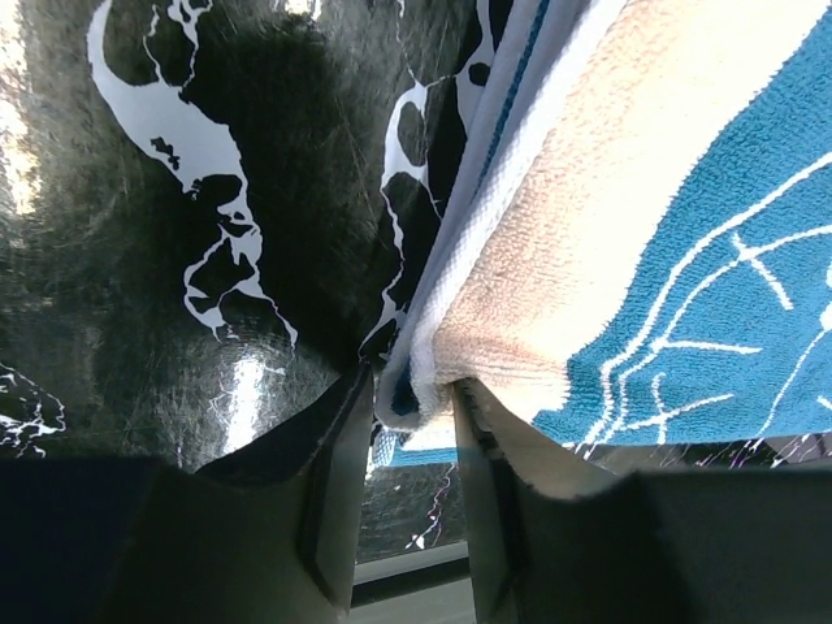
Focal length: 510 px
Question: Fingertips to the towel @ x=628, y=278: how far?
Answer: Around 0.070 m

